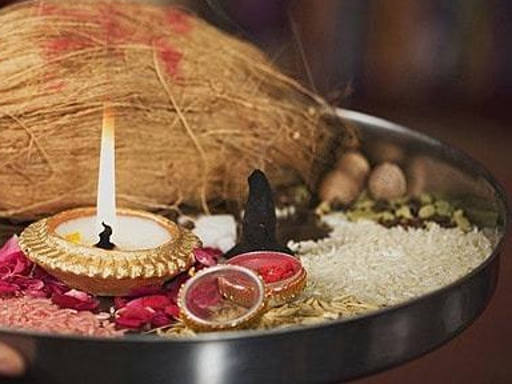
Query: How wide should I open the fingers to get around the black incense cone seen at <258, 219>?
Result: 1.2 centimetres
Query: How wide should I open the fingers to get around the kumkum container seen at <222, 299>?
Result: 3.0 centimetres
Query: How wide should I open the fingers to get around the diya?
Result: 6.6 centimetres
Query: What's the biggest dimension of the black incense cone seen at <258, 219>?
Result: 3.0 centimetres
Query: distance camera the kumkum container seen at <222, 299>
Result: 66.6 centimetres
Query: Kindly provide the distance between the kumkum container seen at <222, 299> and the black incense cone seen at <258, 219>.
Result: 7.0 centimetres
